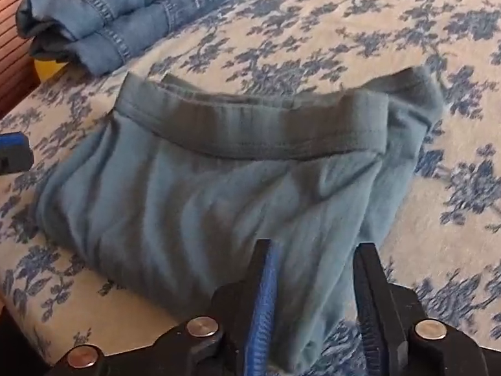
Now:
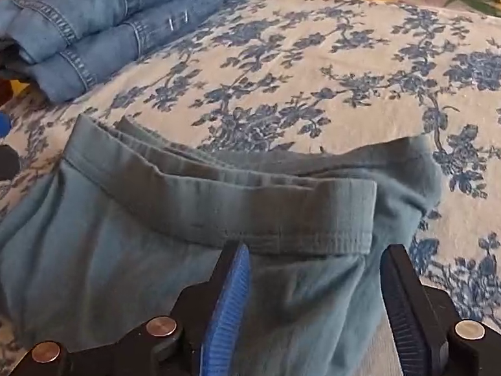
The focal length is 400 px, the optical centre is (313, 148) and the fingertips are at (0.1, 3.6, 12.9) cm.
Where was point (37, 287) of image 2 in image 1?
[99, 210]
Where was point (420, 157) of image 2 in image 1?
[423, 82]
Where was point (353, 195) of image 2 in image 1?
[370, 105]
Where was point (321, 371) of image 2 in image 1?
[352, 237]
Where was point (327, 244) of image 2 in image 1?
[350, 142]
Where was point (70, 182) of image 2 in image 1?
[123, 127]
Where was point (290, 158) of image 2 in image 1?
[316, 95]
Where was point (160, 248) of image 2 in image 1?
[209, 168]
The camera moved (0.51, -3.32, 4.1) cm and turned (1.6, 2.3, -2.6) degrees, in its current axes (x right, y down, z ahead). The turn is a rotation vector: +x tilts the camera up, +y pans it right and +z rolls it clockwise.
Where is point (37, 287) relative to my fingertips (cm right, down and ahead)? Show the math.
In image 1: (99, 210)
Lens distortion: too large to triangulate
Depth by eye ≈ 15.5 cm
Right of the camera ≈ -13.8 cm
Down from the camera ≈ 7.0 cm
From the fingertips = (right, down, depth) - fingertips = (-13.8, 7.0, 15.5) - (0.1, 3.6, 12.9) = (-13.9, 3.4, 2.6) cm
If I closed now, would that point be between the fingertips? no
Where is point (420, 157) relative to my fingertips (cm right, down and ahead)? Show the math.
In image 1: (423, 82)
Lens distortion: small
With the camera's turn undone = (423, 82) rotated by (-1.6, -2.3, 2.6) degrees = (408, 99)
Disparity in y = 99 - 157 = -58 px
Pixels from centre = 99 - 148 = -49 px
Depth = (focal length · move down - pixels from centre · move ahead) / disparity = (400 · (-3.32) - (-49) · 4.1) / (-58) = (-1328 - (-200.9)) / (-58) = -1127.1 / (-58) = 19.4 cm
Right of the camera ≈ 5.4 cm
Down from the camera ≈ 0.5 cm
From the fingertips = (right, down, depth) - fingertips = (5.4, 0.5, 19.4) - (0.1, 3.6, 12.9) = (5.3, -3.1, 6.5) cm
If I closed now, would that point be between the fingertips? no
